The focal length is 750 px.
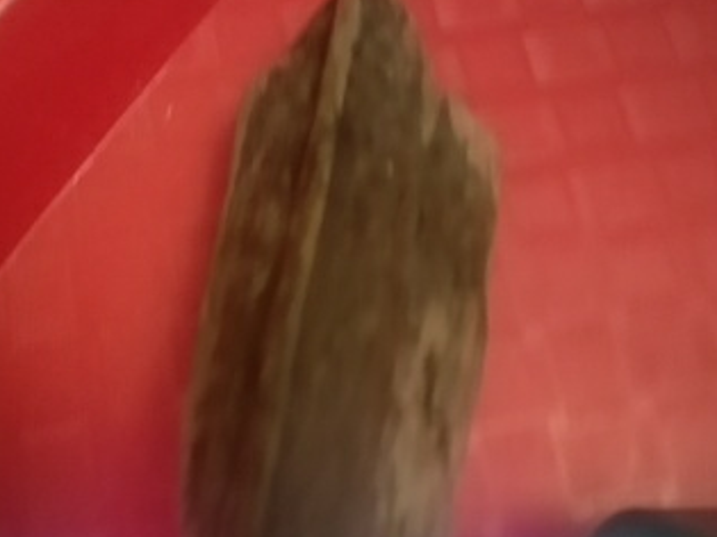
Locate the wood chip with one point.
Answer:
[340,408]

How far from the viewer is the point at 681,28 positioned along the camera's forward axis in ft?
0.302

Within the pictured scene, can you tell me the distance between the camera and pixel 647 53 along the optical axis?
0.091m

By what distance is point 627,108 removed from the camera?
0.088 m

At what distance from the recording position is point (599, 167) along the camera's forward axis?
0.283ft

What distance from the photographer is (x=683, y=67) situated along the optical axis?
0.091 meters
